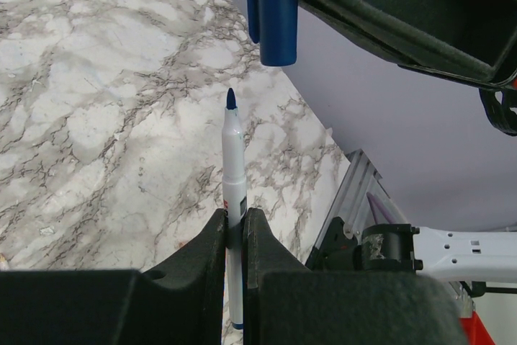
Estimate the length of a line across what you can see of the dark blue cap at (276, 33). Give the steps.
Physical span ≈ 1.4 cm
Edge pixels: (249, 33), (297, 33)
Span in the image = 297 - 249 = 48 px
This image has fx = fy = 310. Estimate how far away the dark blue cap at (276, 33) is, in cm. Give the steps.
Depth = focal length * physical span / span in the image = 310 * 1.4 / 48 = 9.0 cm
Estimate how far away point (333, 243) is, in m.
0.533
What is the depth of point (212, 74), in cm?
48.4
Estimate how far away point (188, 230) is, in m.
0.370
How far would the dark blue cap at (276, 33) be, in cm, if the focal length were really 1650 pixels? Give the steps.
Depth = focal length * physical span / span in the image = 1650 * 1.4 / 48 = 48.1 cm
